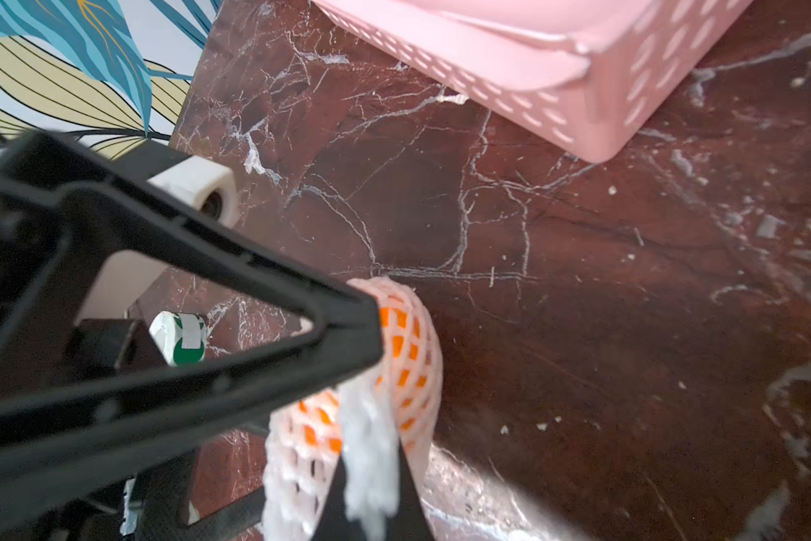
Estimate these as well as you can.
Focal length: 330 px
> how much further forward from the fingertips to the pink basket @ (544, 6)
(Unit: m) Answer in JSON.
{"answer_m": 0.144}
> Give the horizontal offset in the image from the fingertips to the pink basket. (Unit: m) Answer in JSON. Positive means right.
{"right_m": 0.089}
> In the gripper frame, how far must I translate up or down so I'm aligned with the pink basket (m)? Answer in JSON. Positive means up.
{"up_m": 0.113}
